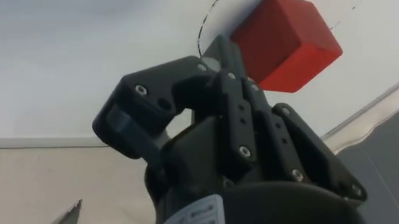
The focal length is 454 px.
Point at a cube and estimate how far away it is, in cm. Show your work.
Location: (287, 44)
Edges: (254, 7), (312, 78)
Size in the image = √((312 − 254)² + (78 − 7)²) = 92 px
Actual size ≈ 6.8 cm
Distance from the camera = focal length × actual size ÷ size in the image = 454 × 6.8 ÷ 92 = 33.6 cm
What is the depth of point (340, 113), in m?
0.574
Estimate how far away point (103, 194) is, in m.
0.567
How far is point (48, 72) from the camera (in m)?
0.334
